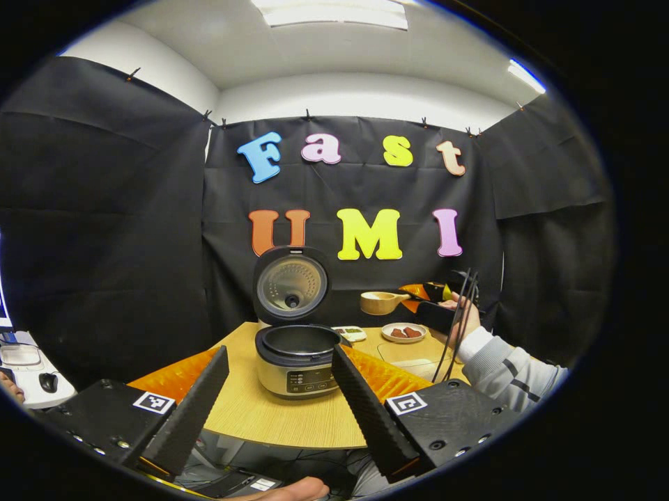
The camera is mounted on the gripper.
closer one (the point at 248,370, the point at 314,364):
The point at 314,364
camera depth of the pale matt wood-grain table at 269,417:
12.5 in
Euclidean the pale matt wood-grain table at 269,417–the point at 129,285:
28.5 in
camera range to the point at 217,118:
40.8 in
the point at 403,348-to-point at 405,146 depth gap:
15.0 in
range to the point at 126,123:
17.0 in
